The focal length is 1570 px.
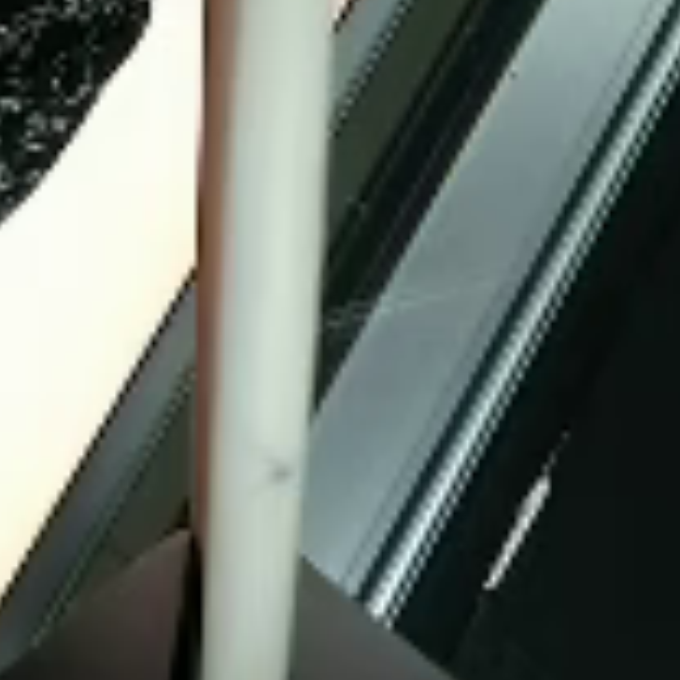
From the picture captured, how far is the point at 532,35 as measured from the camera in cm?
39.4

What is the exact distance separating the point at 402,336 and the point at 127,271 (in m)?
0.066

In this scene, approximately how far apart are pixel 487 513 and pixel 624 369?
48mm

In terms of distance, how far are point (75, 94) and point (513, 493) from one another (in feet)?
0.436

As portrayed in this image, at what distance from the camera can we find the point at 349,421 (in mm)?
363

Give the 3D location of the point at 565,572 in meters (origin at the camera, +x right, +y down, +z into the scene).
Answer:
(0.050, 0.052, 0.358)

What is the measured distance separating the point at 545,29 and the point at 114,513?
0.526 ft

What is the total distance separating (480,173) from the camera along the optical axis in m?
0.383

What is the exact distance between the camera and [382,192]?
379 millimetres

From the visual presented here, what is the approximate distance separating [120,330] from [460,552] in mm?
91

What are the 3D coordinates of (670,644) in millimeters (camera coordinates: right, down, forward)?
(74, 69, 363)

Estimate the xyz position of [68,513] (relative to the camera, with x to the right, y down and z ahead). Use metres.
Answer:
(-0.060, 0.039, 0.348)

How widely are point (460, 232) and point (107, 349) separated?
9.0cm

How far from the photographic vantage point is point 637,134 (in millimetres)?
396

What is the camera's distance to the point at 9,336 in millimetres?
345

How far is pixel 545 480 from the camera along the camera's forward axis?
36.2 cm

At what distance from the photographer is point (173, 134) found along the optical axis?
0.362 metres

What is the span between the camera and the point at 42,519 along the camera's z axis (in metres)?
0.348
